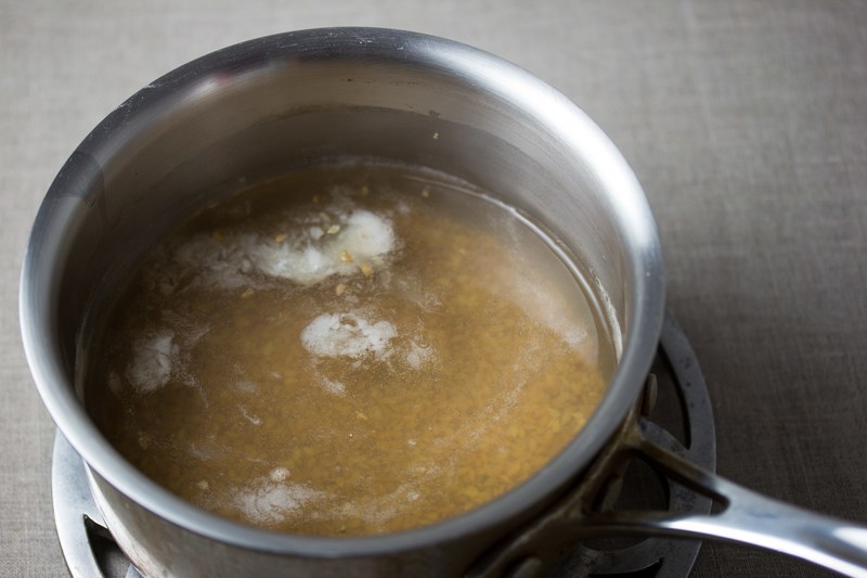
Which item takes up more length in the real world, the foam clump at (283, 253) or the metal trivet? the metal trivet
From this vantage point, how far off is the metal trivet? A rough figure will do. 430 millimetres
